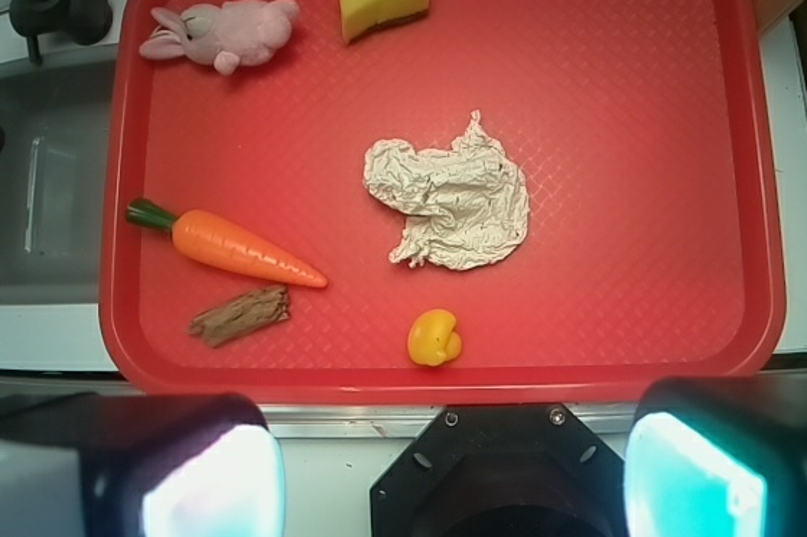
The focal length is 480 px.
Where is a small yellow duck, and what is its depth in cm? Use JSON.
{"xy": [432, 339], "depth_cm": 26.4}
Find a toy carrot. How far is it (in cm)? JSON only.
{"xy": [237, 247], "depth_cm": 28.1}
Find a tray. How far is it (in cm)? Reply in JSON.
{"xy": [751, 160], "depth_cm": 27.9}
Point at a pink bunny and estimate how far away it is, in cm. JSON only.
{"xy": [221, 33], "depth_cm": 28.5}
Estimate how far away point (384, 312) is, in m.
0.285
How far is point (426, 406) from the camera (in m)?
0.274
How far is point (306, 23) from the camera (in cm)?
30.8
